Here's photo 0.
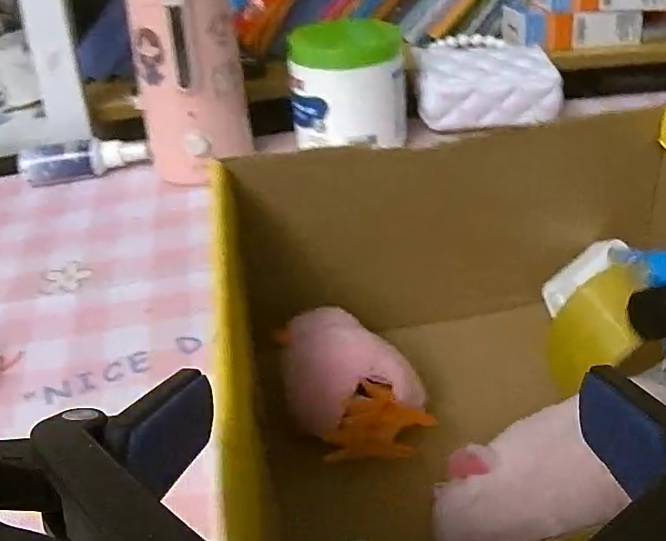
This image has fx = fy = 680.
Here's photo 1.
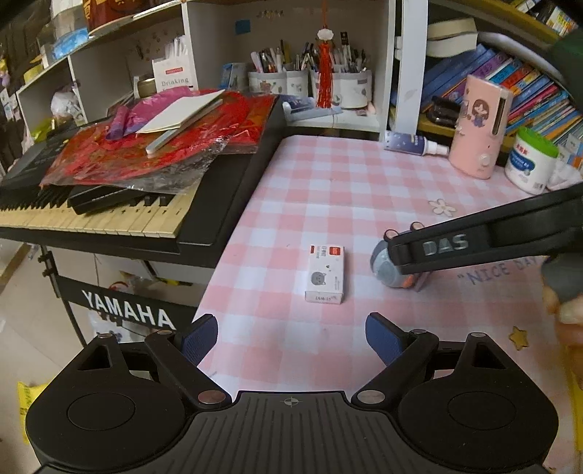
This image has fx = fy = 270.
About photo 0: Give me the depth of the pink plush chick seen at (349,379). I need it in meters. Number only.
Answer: 0.281
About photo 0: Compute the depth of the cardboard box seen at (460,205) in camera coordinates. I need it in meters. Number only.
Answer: 0.331
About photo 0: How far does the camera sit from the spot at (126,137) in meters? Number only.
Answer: 0.597
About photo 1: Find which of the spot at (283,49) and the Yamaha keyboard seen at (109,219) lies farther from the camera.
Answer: spot at (283,49)
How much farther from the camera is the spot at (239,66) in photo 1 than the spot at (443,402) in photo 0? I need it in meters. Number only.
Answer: 0.188
